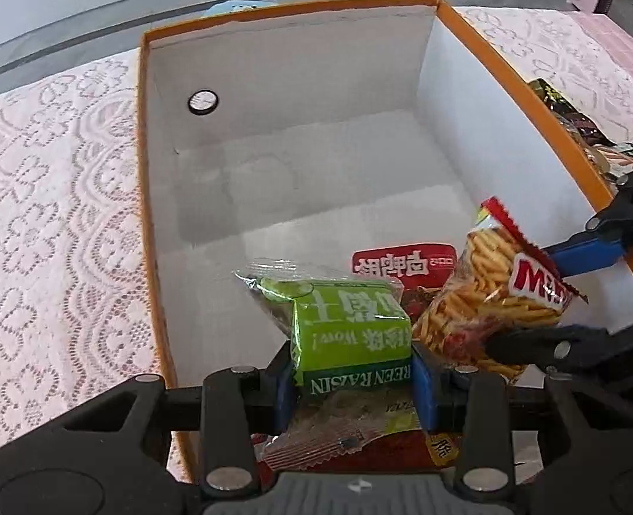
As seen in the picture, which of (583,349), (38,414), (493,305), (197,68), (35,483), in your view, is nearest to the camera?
(35,483)

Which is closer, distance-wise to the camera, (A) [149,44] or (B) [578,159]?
(B) [578,159]

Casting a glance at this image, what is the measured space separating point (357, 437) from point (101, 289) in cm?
21.7

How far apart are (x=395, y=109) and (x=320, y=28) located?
0.381 ft

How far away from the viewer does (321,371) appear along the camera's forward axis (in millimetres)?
124

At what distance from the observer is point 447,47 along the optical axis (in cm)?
28.4

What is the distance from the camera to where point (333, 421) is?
0.134 metres

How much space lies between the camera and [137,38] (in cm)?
116.2

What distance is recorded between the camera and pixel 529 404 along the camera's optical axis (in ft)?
0.278

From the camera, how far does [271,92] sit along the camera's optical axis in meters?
0.315

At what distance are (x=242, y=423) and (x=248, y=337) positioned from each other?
0.622ft

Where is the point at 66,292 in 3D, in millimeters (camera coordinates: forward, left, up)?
(277, 181, -25)

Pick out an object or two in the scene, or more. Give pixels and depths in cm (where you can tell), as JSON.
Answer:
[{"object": "green raisin packet", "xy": [349, 335], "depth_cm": 12.9}, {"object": "pink lace tablecloth", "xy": [24, 232]}, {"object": "Mimi bag", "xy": [497, 297], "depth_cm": 17.4}, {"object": "orange-rimmed white box", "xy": [298, 162], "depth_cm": 33.5}]

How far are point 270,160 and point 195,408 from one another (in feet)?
0.871

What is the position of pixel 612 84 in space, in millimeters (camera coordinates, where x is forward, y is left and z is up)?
(435, -376, 223)

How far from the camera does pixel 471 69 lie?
0.869 feet

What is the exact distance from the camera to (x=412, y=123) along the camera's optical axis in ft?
1.176

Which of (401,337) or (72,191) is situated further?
(72,191)
